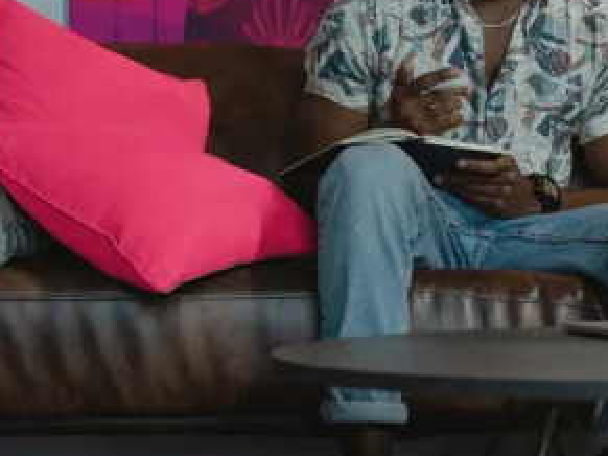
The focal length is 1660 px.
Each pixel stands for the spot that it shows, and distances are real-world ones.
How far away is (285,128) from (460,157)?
2.51ft

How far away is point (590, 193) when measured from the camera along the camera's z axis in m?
2.61

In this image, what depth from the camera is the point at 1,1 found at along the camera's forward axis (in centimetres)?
274

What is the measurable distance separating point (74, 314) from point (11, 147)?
0.92ft

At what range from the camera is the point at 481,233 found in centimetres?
240

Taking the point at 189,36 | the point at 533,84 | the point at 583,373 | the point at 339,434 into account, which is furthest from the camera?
the point at 189,36

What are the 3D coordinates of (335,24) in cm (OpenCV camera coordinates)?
(5, -32, 265)

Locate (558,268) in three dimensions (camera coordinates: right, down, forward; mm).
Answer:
(362, 58, 2341)

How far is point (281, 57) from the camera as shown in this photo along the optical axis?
3.03 meters

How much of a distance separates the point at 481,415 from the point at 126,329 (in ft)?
1.67

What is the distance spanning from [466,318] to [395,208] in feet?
0.77

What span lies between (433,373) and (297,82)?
183cm

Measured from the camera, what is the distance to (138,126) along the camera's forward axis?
105 inches

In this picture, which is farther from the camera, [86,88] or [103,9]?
[103,9]

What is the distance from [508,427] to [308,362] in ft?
1.48

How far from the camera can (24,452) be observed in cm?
325

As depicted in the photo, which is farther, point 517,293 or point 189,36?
point 189,36

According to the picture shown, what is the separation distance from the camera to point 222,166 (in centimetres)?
247

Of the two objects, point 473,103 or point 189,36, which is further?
point 189,36

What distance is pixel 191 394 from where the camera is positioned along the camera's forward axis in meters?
2.34

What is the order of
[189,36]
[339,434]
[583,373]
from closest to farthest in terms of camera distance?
[583,373] < [339,434] < [189,36]

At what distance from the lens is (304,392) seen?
2307mm

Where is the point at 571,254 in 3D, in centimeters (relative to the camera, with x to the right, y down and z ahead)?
(38, 4, 232)
